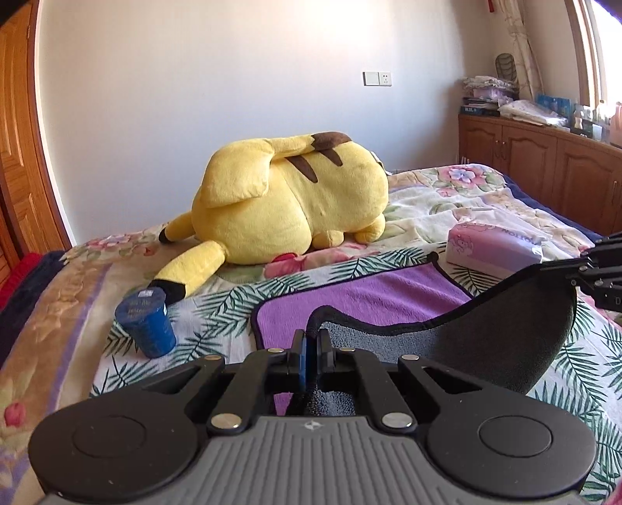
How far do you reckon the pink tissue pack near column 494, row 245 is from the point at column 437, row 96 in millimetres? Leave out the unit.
1524
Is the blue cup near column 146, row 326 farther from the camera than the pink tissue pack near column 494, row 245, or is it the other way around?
pink tissue pack
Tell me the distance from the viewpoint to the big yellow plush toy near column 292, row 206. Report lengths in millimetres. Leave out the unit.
485
